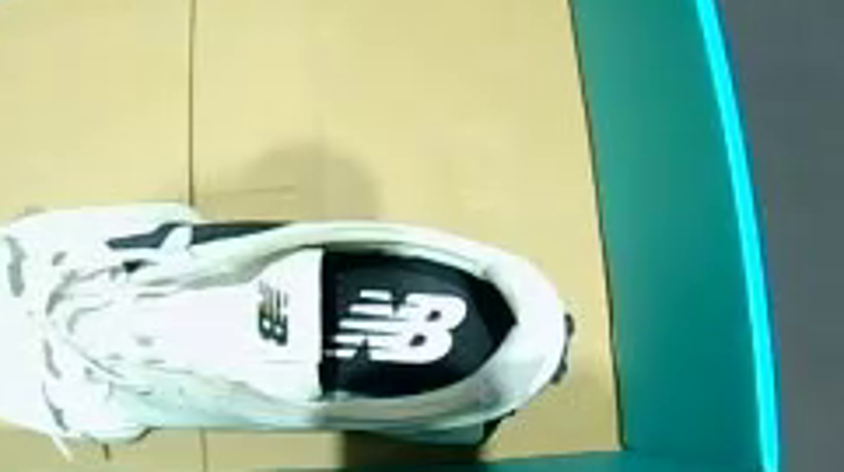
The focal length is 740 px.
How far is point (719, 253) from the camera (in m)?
0.261
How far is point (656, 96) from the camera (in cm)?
30.3
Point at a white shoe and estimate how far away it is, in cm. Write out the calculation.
Location: (246, 330)
Edge pixels: (241, 225), (241, 431)
Size in the image = 431 − 225 = 206 px
Actual size ≈ 7.6 cm
Distance from the camera = focal length × actual size ÷ size in the image = 740 × 7.6 ÷ 206 = 27.3 cm
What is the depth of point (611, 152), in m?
0.358
